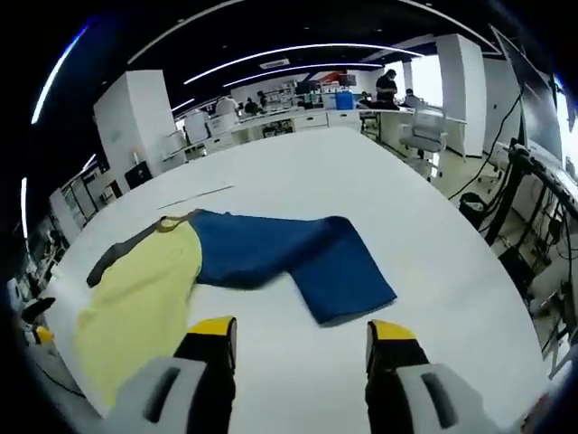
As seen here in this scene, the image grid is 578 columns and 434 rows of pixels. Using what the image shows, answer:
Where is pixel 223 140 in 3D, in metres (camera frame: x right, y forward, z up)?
(-0.920, 2.038, 1.134)

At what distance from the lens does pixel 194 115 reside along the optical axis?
1808 mm

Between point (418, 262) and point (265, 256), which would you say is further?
point (265, 256)

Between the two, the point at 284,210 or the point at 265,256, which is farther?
the point at 284,210

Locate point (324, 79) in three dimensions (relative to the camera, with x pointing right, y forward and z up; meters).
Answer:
(0.908, 4.892, 5.197)

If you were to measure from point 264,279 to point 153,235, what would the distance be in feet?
1.09

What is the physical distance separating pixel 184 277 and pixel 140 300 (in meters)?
0.10

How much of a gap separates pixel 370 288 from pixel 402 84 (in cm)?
647.9

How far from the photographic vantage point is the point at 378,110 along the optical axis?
6.247 feet

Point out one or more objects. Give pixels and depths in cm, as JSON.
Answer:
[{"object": "white tabletop", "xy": [452, 271], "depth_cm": 16.7}]

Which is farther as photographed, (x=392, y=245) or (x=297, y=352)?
(x=392, y=245)

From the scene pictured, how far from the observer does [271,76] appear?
4.77 meters

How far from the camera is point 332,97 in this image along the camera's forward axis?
2.12 metres

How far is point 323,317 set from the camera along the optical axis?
166 millimetres

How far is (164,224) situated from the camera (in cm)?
37.4

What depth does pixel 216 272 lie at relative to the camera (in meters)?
0.23

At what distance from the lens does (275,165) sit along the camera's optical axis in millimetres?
536

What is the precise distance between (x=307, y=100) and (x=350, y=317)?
5986 mm
